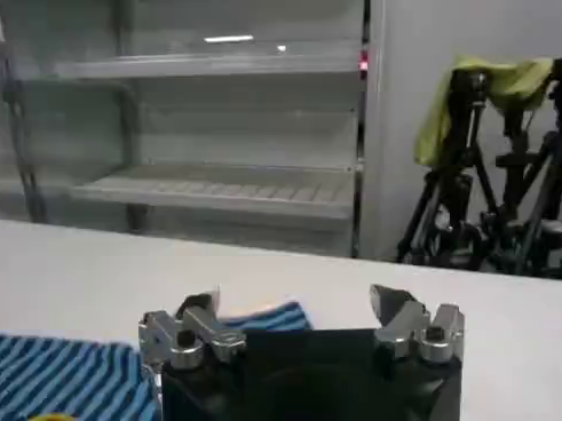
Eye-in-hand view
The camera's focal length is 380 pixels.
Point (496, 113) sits 124.4 centimetres from the camera.
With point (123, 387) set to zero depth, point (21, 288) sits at 17.1 centimetres.
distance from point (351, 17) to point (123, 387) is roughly 122.1 centimetres
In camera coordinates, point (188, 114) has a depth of 143.0 centimetres.
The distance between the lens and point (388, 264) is 51.4 centimetres.
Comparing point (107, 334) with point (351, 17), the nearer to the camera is point (107, 334).
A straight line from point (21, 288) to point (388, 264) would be 47.7 centimetres long.
